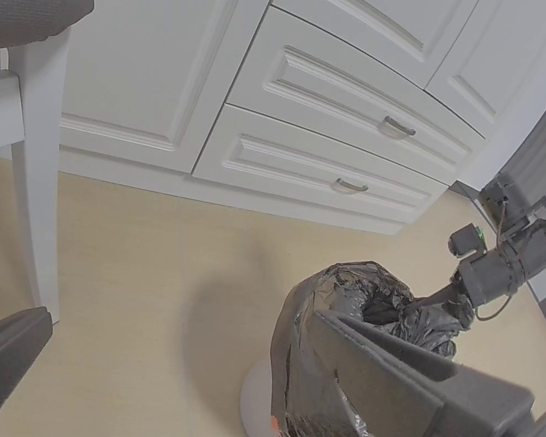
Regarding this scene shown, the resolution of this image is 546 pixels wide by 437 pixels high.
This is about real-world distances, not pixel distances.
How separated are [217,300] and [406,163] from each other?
22.92 inches

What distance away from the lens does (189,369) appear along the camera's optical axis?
0.419 m

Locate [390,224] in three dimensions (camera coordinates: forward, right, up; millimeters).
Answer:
(989, 400, -28)

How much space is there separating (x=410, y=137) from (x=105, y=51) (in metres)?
0.681

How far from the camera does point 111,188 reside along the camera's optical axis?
54.0cm

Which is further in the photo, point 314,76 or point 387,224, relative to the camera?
point 387,224

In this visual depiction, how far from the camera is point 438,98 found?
609 millimetres

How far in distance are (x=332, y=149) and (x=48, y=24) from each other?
61.4 cm

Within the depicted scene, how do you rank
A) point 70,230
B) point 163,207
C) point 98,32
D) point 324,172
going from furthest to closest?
point 324,172 → point 163,207 → point 70,230 → point 98,32

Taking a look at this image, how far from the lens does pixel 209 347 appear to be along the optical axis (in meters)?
0.461

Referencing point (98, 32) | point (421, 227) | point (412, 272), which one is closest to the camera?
point (98, 32)

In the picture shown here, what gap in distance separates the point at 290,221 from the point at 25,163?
70.4cm

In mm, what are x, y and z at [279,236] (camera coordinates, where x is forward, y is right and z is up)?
(739, 17, -45)

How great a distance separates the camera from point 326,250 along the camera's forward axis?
0.801 metres

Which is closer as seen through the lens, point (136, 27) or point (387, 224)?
point (136, 27)

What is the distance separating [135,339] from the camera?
396 mm

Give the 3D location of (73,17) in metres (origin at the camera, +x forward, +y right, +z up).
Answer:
(0.079, -0.078, 0.084)

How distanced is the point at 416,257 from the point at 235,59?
3.151 feet

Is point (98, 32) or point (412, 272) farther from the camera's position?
point (412, 272)

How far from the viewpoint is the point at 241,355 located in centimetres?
48.6

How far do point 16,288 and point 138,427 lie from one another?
0.912ft

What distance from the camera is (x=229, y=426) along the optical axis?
397mm

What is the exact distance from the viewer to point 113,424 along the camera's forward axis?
1.003 feet
